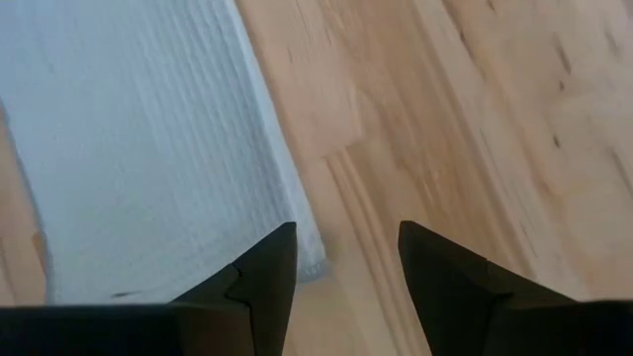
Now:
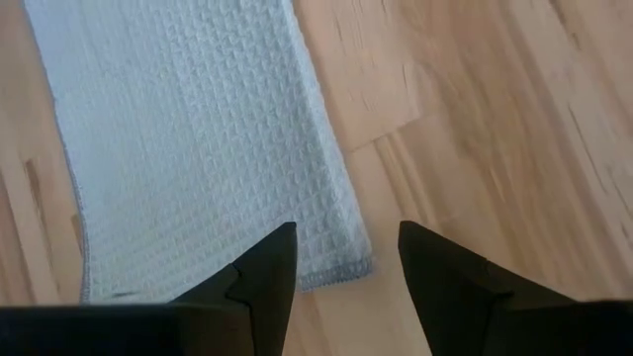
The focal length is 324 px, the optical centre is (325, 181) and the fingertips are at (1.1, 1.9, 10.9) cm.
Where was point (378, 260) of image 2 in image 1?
[333, 264]
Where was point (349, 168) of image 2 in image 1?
[304, 184]
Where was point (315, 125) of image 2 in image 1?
[271, 146]
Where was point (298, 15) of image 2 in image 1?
[252, 41]
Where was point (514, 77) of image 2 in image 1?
[439, 105]
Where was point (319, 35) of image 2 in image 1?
[272, 58]
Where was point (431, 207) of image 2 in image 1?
[377, 217]
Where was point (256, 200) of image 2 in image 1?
[221, 213]
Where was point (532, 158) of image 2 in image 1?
[455, 174]
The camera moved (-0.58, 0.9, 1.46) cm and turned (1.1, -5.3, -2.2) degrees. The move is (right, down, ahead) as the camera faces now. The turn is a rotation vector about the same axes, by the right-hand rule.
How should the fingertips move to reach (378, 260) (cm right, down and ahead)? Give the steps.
Match in image 1: (333, 264)
Lens distortion: small
Corrected for the turn = (333, 264) rotated by (-1.1, 5.3, 2.2) degrees = (360, 272)
Disparity in x = 360 - 378 = -18 px
Pixels from centre = 360 - 325 = 35 px
Depth = (focal length * move right - pixels from centre * move ahead) / disparity = (324 * (-0.58) - 35 * 1.46) / (-18) = (-187.92 - 51.1) / (-18) = -239.02 / (-18) = 13.3 cm
Right of the camera = (x - centre x) * depth / focal length = (378 - 325) * 13.3 / 324 = 2.2 cm
Down from the camera = (y - centre y) * depth / focal length = (260 - 181) * 13.3 / 324 = 3.2 cm
Offset = (right, down, depth) - fingertips = (2.2, 3.2, 13.3) - (1.1, 1.9, 10.9) = (1.1, 1.3, 2.4) cm
Would the fingertips close on that exact spot? no
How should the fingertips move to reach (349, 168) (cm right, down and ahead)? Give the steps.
Match in image 1: (304, 184)
Lens distortion: small
Corrected for the turn = (304, 184) rotated by (-1.1, 5.3, 2.2) degrees = (334, 190)
Disparity in y = 190 - 168 = 22 px
Pixels from centre = 190 - 181 = 9 px
Depth = (focal length * move down - pixels from centre * move ahead) / disparity = (324 * 0.9 - 9 * 1.46) / 22 = (291.6 - 13.14) / 22 = 278.46 / 22 = 12.7 cm
Right of the camera = (x - centre x) * depth / focal length = (349 - 325) * 12.7 / 324 = 0.9 cm
Down from the camera = (y - centre y) * depth / focal length = (168 - 181) * 12.7 / 324 = -0.5 cm
Offset = (right, down, depth) - fingertips = (0.9, -0.5, 12.7) - (1.1, 1.9, 10.9) = (-0.2, -2.4, 1.8) cm
Would the fingertips close on that exact spot? no
